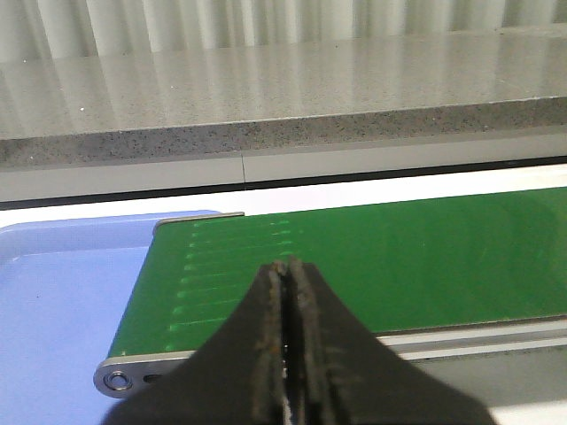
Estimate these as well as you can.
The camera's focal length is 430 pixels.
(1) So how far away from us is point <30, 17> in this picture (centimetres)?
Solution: 98.8
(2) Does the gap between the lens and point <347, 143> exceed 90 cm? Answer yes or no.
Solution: No.
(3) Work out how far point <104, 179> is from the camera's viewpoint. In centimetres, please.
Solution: 56.3
